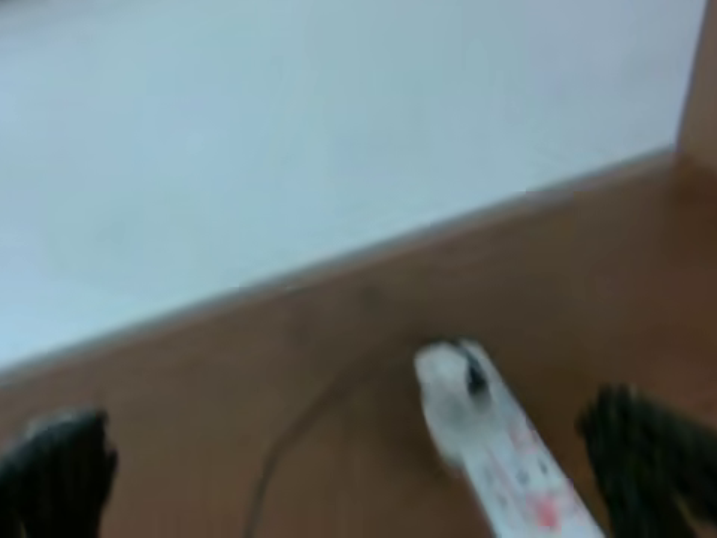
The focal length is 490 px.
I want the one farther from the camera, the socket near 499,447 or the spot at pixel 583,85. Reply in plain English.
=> Depth comparison of the socket near 499,447 and the spot at pixel 583,85: the farther is the spot at pixel 583,85.
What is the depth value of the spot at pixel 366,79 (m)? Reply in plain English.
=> The distance between the lens and the spot at pixel 366,79 is 0.510 meters.
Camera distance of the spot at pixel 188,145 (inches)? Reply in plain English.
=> The camera is separated from the spot at pixel 188,145 by 19.7 inches.
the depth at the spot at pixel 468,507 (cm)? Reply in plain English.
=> The range from the camera to the spot at pixel 468,507 is 38.7 centimeters.
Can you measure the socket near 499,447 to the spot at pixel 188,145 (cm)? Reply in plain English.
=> A string stretched from the socket near 499,447 to the spot at pixel 188,145 would measure 41.2 centimeters.
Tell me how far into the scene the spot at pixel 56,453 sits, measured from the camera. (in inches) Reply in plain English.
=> The depth of the spot at pixel 56,453 is 3.0 inches.
